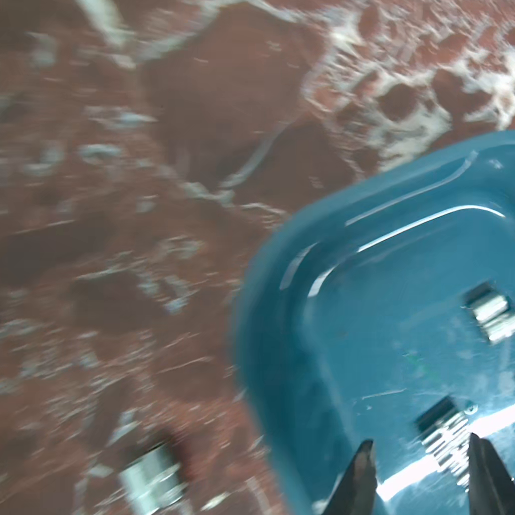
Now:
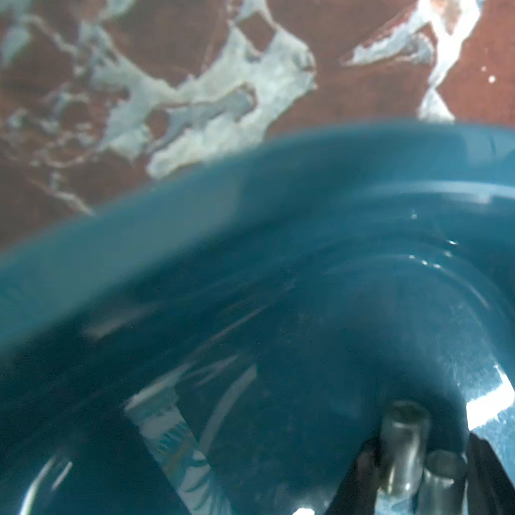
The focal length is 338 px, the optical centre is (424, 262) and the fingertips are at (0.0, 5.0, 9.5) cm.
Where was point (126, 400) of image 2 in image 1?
[360, 247]
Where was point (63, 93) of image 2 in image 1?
[356, 122]
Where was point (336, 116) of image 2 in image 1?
[458, 141]
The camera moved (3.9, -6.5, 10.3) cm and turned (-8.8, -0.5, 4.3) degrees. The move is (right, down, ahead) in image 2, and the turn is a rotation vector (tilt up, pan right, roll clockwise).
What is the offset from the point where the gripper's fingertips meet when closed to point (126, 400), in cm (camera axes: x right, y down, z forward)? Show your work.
In image 1: (360, 247)
Lens distortion: small
Without the rotation = (360, 247) rotated by (8.8, 0.5, -4.3) degrees = (359, 199)
Disparity in x = 359 − 126 = 233 px
Pixels from centre = 359 − 424 = -65 px
Depth = (focal length × move right − pixels from centre × move ahead) ÷ disparity = (338 × 3.9 − (-65) × 10.3) ÷ 233 = (1318.2 − (-669.5)) ÷ 233 = 1987.7 ÷ 233 = 8.5 cm
Right of the camera ≈ -7.6 cm
Down from the camera ≈ 3.3 cm
Offset = (right, down, depth) − fingertips = (-7.6, 3.3, 8.5) − (0.0, 5.0, 9.5) = (-7.6, -1.7, -1.0) cm
Between the fingers? no
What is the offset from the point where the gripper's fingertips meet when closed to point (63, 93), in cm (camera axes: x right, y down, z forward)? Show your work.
In image 1: (356, 122)
Lens distortion: small
Without the rotation = (356, 122) rotated by (8.8, 0.5, -4.3) degrees = (341, 63)
Disparity in x = 341 − 63 = 278 px
Pixels from centre = 341 − 424 = -83 px
Depth = (focal length × move right − pixels from centre × move ahead) ÷ disparity = (338 × 3.9 − (-83) × 10.3) ÷ 278 = (1318.2 − (-854.9)) ÷ 278 = 2173.1 ÷ 278 = 7.8 cm
Right of the camera ≈ -8.4 cm
Down from the camera ≈ -3.7 cm
Offset = (right, down, depth) − fingertips = (-8.4, -3.7, 7.8) − (0.0, 5.0, 9.5) = (-8.4, -8.7, -1.7) cm
Between the fingers? no
